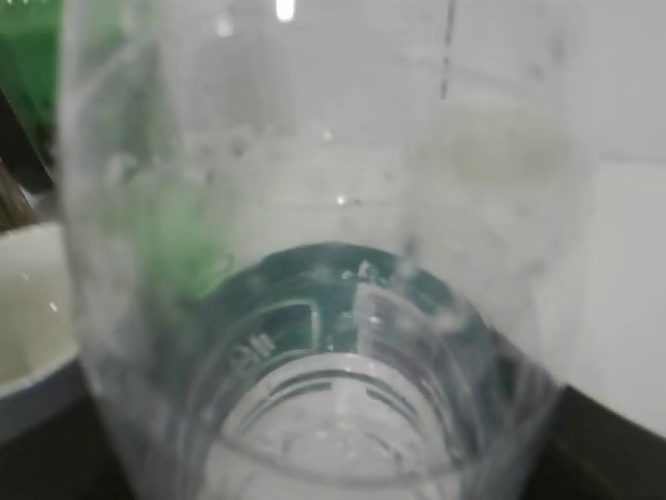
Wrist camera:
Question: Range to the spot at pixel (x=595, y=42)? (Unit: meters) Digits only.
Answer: 0.299

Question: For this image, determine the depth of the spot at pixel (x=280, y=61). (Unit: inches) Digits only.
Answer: 13.7

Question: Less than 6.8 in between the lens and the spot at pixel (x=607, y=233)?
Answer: No.

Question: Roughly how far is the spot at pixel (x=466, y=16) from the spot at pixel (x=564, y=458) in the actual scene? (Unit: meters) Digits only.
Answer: 0.298

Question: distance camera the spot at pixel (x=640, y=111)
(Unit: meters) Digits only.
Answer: 0.318

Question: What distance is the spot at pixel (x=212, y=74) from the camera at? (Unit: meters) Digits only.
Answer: 0.348

